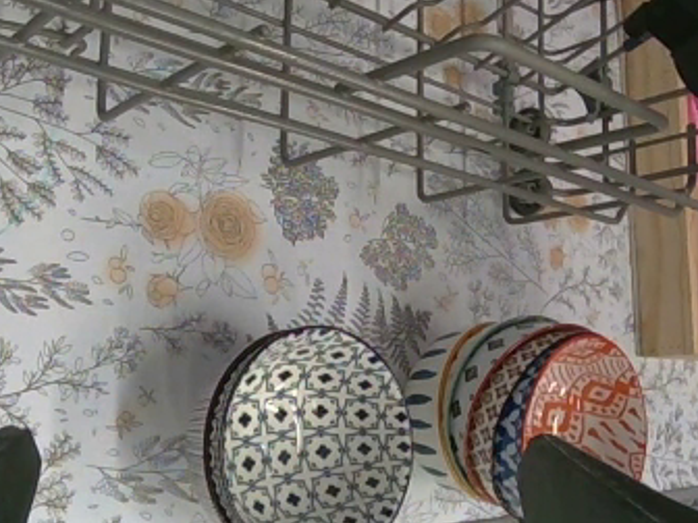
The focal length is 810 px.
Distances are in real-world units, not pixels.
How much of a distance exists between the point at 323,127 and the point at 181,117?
103 millimetres

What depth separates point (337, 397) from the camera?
409 mm

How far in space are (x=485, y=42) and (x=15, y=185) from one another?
22.4 cm

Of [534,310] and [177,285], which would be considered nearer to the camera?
[177,285]

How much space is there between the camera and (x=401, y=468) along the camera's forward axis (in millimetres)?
411

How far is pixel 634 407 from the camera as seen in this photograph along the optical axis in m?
0.493

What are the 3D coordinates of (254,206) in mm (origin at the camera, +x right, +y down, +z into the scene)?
(-55, -31, 468)

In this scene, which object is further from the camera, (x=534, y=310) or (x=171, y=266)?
(x=534, y=310)

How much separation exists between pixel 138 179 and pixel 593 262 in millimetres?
438

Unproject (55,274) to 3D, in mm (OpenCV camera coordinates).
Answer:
(-142, 6, 379)

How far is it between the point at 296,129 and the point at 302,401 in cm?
15.4

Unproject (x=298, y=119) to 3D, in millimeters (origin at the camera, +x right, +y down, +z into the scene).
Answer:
(-32, -87, 499)

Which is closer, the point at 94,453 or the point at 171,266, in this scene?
the point at 94,453

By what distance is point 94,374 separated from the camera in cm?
38.6

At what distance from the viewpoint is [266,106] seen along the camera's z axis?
1.586 ft

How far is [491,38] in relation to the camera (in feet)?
0.939

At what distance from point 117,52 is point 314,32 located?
144 mm

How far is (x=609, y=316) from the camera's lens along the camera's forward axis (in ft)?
2.370

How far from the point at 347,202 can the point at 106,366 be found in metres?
0.197

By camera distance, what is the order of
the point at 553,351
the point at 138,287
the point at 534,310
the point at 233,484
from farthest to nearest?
the point at 534,310
the point at 553,351
the point at 138,287
the point at 233,484

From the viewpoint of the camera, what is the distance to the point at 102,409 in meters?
0.386

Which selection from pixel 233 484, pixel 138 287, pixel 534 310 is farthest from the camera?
pixel 534 310

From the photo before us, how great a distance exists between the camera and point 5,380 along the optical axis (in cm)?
35.5
